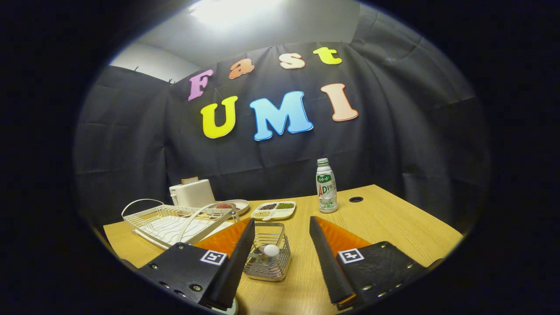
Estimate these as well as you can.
Compare the depth of the white toaster at 191,192 and the bottle at 326,186; which is closer to the camera? Tell me briefly.
The closer one is the bottle.
Is the distance from the camera to the wooden table at 393,227 smaller than the distance from the camera to the spot at pixel 377,123?
Yep.
The wooden table at 393,227 and the white toaster at 191,192: distance? Tell me briefly.
That's roughly 73.1 cm.
